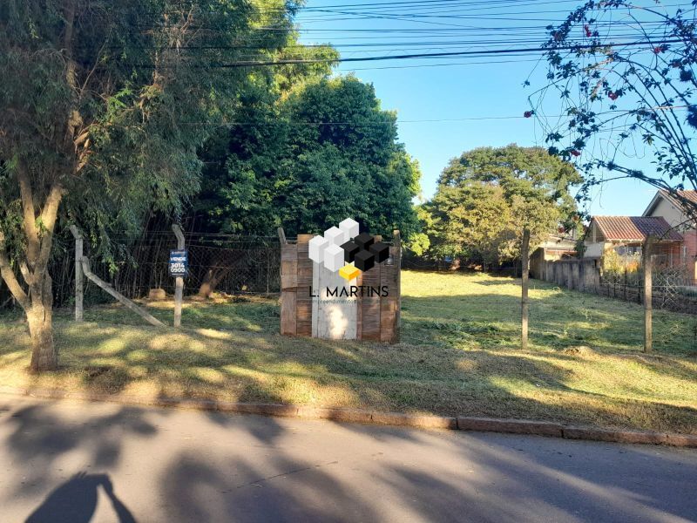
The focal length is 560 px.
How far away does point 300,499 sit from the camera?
420 cm

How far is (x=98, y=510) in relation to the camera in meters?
3.96

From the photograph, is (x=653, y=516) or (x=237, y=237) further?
(x=237, y=237)

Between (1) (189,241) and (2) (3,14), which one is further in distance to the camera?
(1) (189,241)

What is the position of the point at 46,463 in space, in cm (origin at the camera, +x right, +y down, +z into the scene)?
(-262, 175, 489)

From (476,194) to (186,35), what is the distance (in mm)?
40184

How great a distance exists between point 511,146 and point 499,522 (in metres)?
48.4

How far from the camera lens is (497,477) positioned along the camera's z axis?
4.78 meters

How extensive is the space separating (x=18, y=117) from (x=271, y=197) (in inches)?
466

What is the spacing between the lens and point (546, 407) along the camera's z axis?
652cm

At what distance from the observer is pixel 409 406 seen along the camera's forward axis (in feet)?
21.7

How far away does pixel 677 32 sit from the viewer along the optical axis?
6.14 metres

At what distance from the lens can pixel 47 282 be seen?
813 centimetres

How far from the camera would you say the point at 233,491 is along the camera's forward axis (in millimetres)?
4352

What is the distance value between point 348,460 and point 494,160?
153 ft

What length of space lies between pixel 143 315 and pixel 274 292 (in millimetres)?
6310

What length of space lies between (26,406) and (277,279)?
36.1 ft

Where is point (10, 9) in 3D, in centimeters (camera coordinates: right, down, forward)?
(-396, -296, 659)

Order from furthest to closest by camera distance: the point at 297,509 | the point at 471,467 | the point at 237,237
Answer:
the point at 237,237 > the point at 471,467 > the point at 297,509

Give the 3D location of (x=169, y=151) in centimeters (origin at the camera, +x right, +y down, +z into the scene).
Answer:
(-255, -157, 802)

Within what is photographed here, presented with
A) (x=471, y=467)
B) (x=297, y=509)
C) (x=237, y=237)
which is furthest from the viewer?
(x=237, y=237)

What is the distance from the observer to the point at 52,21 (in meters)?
7.05

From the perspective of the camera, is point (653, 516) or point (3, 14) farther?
point (3, 14)
